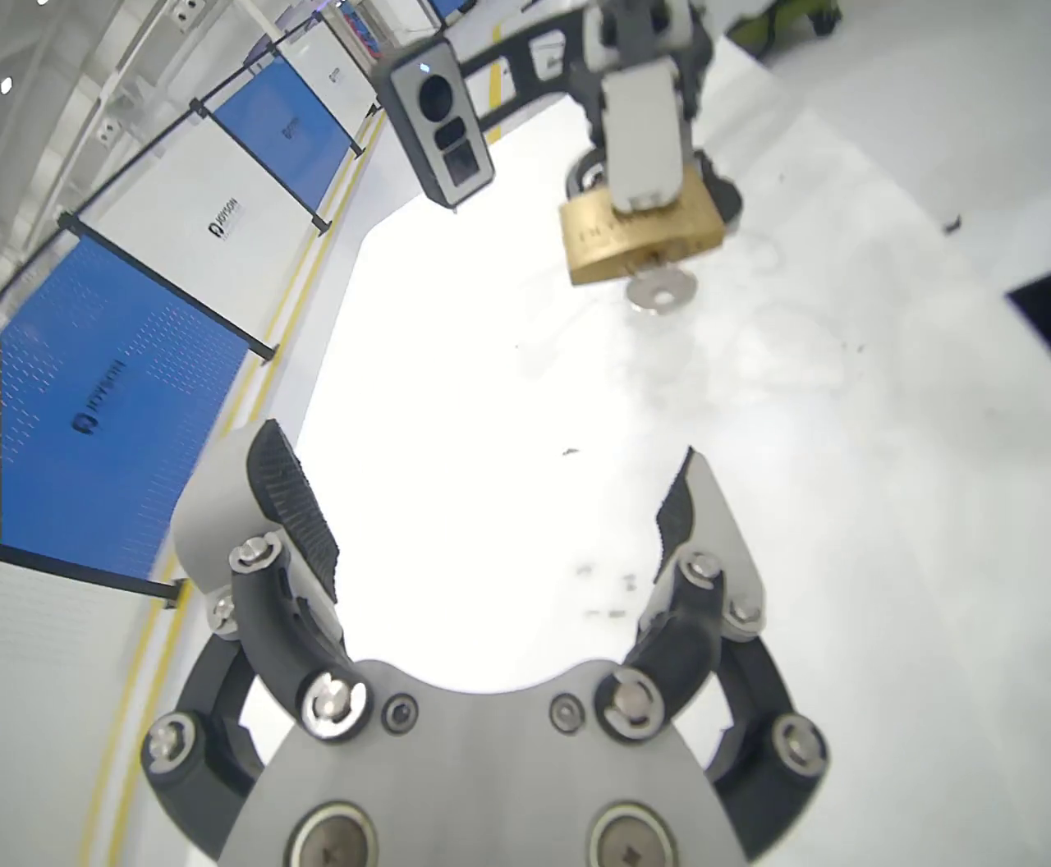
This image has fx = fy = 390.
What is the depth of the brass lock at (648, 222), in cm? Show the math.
True size: about 4.5 cm
Endpoints: (563, 242), (715, 207)
Apparent size = sqrt((715 - 563)^2 + (242 - 207)^2) = 156 px
Depth = focal length * true size / apparent size = 390 * 4.5 / 156 = 11.2 cm
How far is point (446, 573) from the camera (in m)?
0.273
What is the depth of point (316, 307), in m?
2.496
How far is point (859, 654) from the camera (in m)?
0.148
